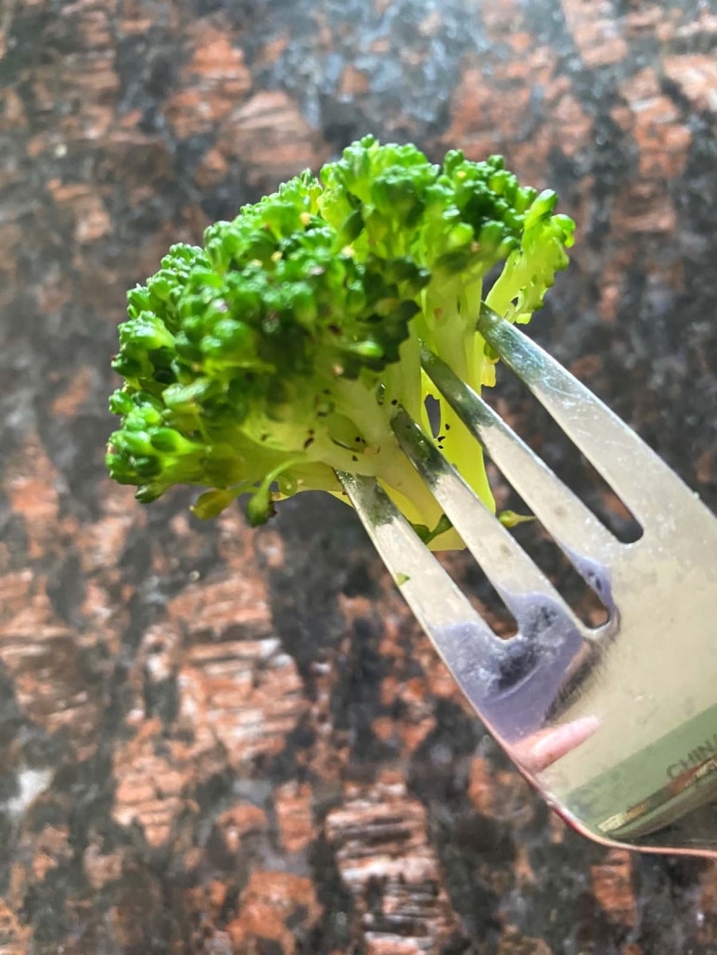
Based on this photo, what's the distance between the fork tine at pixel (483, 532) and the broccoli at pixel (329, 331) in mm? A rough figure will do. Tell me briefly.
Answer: 22 mm
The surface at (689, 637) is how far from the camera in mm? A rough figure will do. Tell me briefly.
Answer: About 102 mm from the camera.
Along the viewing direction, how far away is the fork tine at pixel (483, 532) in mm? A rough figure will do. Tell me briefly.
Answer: That's 104 mm.
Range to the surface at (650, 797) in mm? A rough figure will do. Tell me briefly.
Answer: Somewhere near 102 mm.
